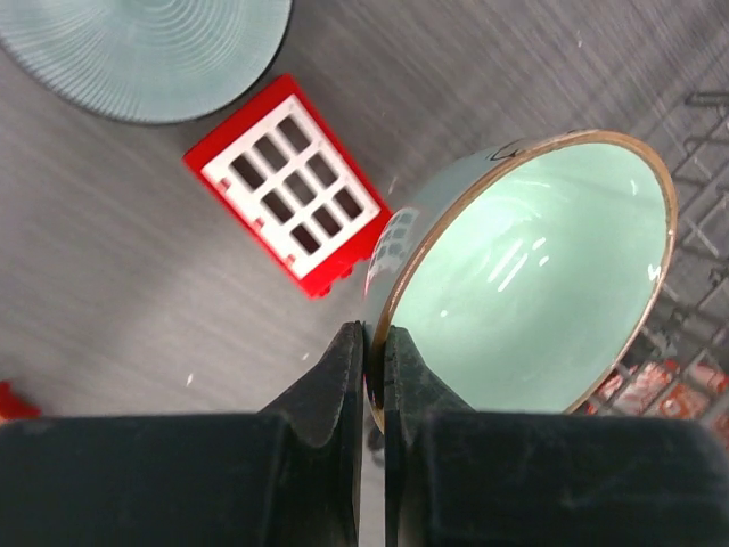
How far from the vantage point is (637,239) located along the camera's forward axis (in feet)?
0.564

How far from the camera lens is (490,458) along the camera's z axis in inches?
1.26

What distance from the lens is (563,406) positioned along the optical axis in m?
0.187

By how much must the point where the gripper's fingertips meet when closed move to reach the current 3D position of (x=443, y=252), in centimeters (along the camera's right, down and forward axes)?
(2.7, -2.6, 2.8)

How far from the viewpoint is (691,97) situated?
0.330 metres

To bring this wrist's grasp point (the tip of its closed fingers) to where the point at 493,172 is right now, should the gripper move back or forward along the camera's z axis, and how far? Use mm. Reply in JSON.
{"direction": "back", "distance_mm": 28}

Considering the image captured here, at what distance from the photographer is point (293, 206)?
246 millimetres

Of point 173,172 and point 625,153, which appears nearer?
point 625,153

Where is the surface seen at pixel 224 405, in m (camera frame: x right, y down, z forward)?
(-0.086, 0.081, 0.306)

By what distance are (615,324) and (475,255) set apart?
0.061 meters

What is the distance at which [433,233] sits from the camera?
0.396ft

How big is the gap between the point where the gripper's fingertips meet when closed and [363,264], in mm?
155

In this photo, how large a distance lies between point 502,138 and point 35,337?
0.288 metres

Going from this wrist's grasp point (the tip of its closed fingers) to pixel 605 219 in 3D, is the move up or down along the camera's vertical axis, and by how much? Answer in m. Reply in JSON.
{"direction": "up", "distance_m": 0.038}

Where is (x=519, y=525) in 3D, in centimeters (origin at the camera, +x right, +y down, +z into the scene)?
(1.0, 1.5, 2.9)

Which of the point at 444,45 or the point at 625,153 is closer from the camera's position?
the point at 625,153

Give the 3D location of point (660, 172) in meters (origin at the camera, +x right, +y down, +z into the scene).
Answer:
(0.092, -0.031, 0.149)

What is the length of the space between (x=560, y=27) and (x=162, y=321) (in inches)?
11.42

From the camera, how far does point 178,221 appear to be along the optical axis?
0.870 feet

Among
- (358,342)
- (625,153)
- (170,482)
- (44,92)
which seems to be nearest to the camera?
(170,482)

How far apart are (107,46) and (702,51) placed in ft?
1.174

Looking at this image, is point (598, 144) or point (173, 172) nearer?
point (598, 144)

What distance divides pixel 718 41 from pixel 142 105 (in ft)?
1.189

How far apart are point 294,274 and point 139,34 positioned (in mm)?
125

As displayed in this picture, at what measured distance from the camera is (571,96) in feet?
1.003

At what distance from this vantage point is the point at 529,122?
0.304 m

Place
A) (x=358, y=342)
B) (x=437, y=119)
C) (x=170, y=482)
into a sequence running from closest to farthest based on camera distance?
(x=170, y=482)
(x=358, y=342)
(x=437, y=119)
